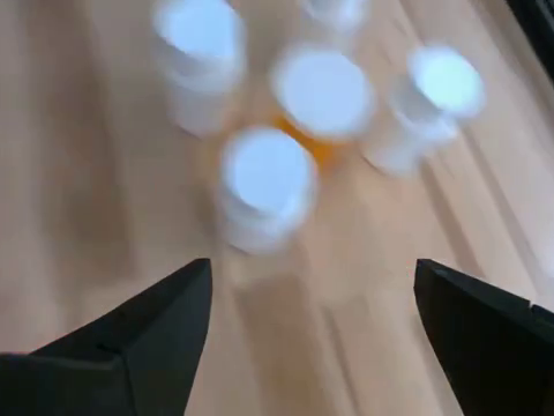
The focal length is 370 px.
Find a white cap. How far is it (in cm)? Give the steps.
Position in the image: (324, 93)
Endpoints: (283, 59), (364, 126)
Size in pixels = √((364 − 283)² + (126 − 59)²) = 105 px
Physical size ≈ 4.9 cm
Distance = focal length × physical size ÷ size in pixels = 370 × 4.9 ÷ 105 = 17.3 cm
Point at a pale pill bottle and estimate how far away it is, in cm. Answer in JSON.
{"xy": [266, 194], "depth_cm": 14.5}
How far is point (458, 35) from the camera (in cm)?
28.6
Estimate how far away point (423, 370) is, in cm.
20.4
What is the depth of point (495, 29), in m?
0.294
